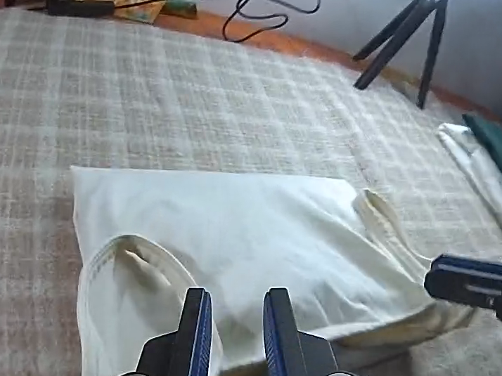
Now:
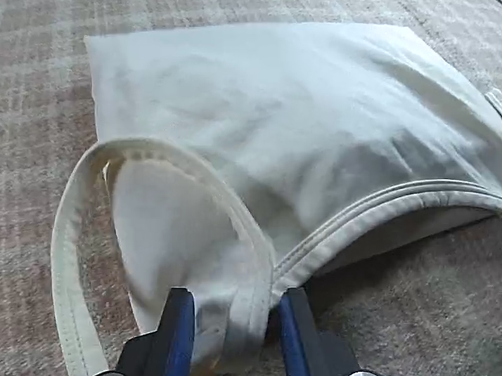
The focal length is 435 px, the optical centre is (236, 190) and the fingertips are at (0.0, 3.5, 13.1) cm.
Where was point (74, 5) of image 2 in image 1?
[59, 109]
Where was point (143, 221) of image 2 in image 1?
[117, 341]
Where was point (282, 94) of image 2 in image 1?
[230, 250]
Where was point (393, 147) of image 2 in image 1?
[315, 300]
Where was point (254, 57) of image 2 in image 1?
[212, 207]
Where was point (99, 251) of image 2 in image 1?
[76, 367]
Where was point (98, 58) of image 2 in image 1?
[83, 189]
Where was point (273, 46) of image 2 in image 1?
[229, 197]
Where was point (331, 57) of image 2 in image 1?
[275, 213]
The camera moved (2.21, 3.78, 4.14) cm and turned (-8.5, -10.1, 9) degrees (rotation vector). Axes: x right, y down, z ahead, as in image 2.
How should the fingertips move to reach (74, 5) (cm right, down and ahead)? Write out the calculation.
Match in image 1: (59, 109)
Lens distortion: too large to triangulate
Depth by eye ~ 25.6 cm
Right of the camera ~ -10.8 cm
Down from the camera ~ -12.3 cm
Offset = (right, down, depth) - fingertips = (-10.8, -12.3, 25.6) - (0.0, 3.5, 13.1) = (-10.8, -15.8, 12.5) cm
If I closed now, would that point be between the fingertips? no
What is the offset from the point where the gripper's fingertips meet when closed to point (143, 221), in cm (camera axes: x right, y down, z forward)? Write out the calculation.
Match in image 1: (117, 341)
Lens distortion: too large to triangulate
Depth by eye ~ 14.1 cm
Right of the camera = (x - centre x) * depth / focal length = (143 - 236) * 14.1 / 435 = -3.0 cm
Down from the camera = (y - centre y) * depth / focal length = (221 - 190) * 14.1 / 435 = 1.0 cm
Offset = (right, down, depth) - fingertips = (-3.0, 1.0, 14.1) - (0.0, 3.5, 13.1) = (-3.0, -2.5, 1.0) cm
If I closed now, would that point be between the fingertips? no
